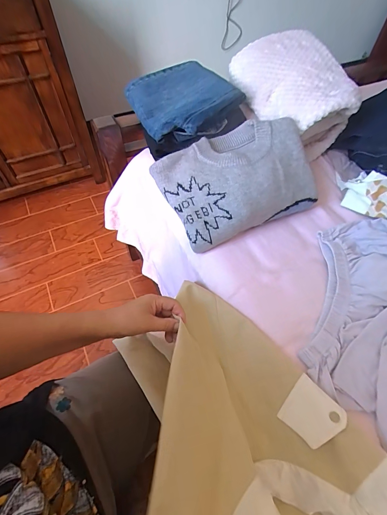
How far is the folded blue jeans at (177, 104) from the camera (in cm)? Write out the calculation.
Edges: (143, 132), (244, 93)
Real size ≈ 25.8 cm
Apparent size = √((244 - 143)² + (132 - 93)²) = 108 px
Focal length ≈ 280 px
Depth = focal length · real size / apparent size = 280 · 25.8 / 108 = 66.9 cm
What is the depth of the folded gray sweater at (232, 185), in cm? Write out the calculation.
Edges: (169, 205), (303, 148)
Real size ≈ 29.7 cm
Apparent size = √((303 - 169)² + (205 - 148)²) = 146 px
Depth = focal length · real size / apparent size = 280 · 29.7 / 146 = 57.0 cm
